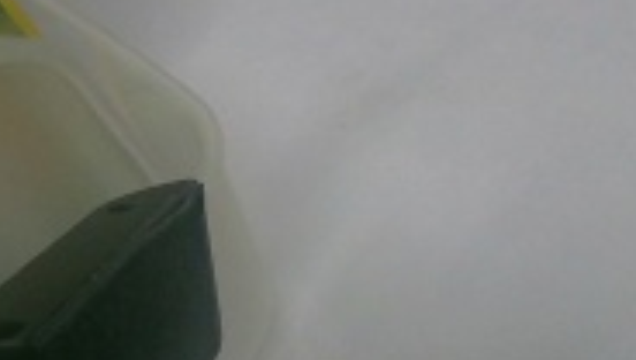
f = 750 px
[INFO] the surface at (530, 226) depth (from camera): 6.5 inches
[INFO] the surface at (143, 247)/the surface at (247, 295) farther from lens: The surface at (247, 295)
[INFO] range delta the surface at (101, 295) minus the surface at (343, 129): -4.8 inches
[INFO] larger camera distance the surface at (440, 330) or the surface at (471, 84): The surface at (471, 84)
